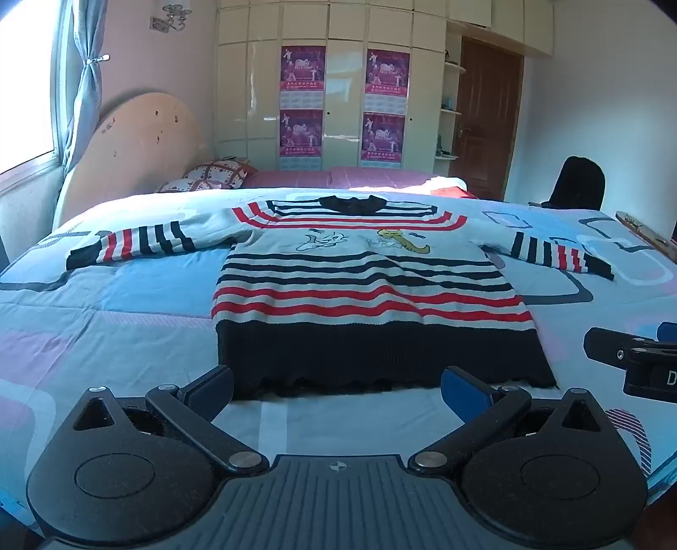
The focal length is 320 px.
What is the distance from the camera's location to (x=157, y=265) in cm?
45.8

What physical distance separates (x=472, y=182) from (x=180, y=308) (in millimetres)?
3774

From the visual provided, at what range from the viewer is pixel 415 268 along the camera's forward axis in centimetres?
47.9

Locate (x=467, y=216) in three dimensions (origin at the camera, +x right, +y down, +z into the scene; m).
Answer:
(0.307, -0.188, 0.702)

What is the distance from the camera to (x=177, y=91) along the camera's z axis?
63.31 inches

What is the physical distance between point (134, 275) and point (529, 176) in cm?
385.3

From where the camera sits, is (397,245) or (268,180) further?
(268,180)

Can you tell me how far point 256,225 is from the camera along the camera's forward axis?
1.996 ft

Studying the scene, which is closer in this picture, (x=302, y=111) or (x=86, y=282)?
(x=86, y=282)

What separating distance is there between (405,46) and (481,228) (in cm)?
259.4

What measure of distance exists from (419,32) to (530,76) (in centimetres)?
161.1

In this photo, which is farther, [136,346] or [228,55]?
[228,55]

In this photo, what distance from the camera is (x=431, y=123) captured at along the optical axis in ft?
8.552

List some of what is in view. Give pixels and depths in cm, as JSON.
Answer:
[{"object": "wardrobe", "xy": [338, 85], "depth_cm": 236.6}]

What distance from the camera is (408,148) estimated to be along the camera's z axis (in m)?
2.738

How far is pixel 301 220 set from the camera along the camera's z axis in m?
0.636

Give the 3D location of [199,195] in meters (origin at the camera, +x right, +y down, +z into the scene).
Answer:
(-0.390, -0.278, 0.789)

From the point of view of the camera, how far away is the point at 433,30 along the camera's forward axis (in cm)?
204.5
